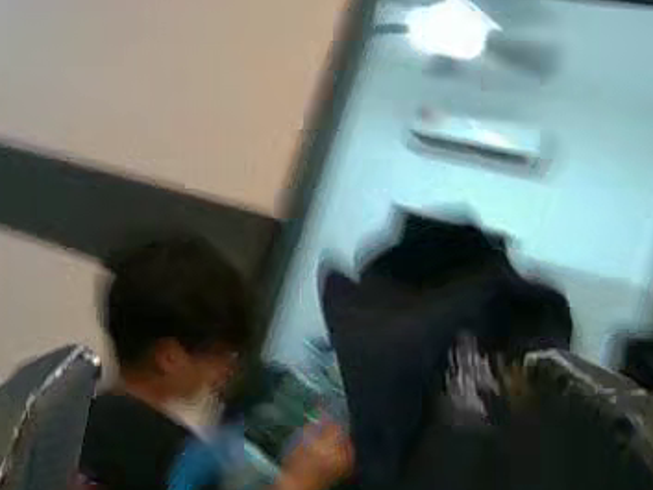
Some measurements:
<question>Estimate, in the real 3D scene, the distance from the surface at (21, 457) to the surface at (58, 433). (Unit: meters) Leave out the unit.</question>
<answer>0.011</answer>
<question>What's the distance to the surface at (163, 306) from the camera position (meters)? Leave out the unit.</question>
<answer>0.957</answer>
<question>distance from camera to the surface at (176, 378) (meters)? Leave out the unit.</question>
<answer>0.979</answer>
